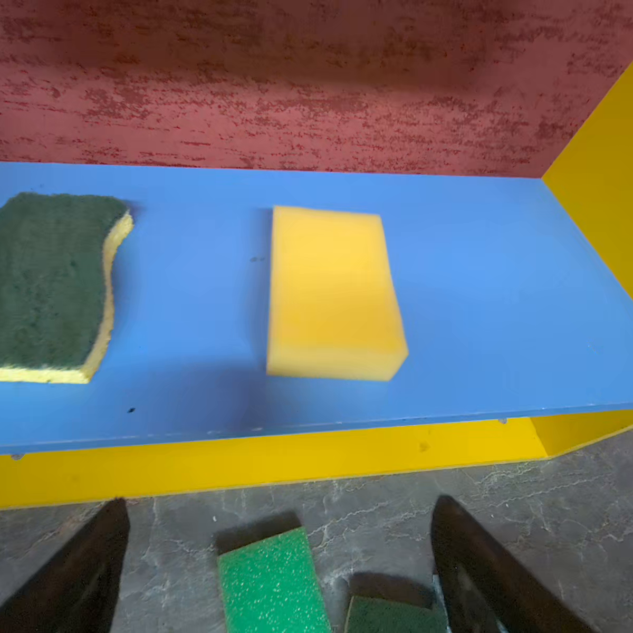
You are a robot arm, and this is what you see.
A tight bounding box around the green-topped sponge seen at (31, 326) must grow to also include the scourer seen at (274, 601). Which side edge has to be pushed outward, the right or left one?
right
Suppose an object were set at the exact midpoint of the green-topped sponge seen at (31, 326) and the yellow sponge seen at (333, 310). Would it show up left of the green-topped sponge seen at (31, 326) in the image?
no
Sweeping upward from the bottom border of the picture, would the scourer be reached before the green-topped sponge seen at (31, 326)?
yes
